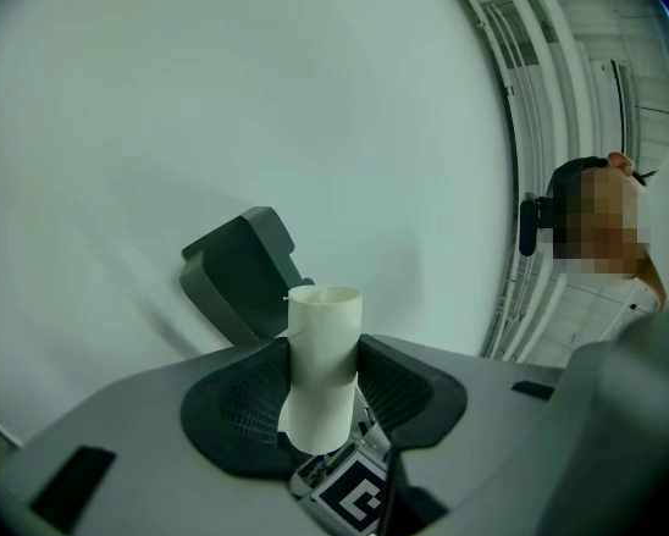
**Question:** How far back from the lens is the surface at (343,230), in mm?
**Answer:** 250

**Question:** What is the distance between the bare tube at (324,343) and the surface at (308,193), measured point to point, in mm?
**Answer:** 175

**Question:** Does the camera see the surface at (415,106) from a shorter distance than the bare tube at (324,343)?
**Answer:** nope

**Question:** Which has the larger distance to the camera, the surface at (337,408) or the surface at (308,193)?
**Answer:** surface at (308,193)

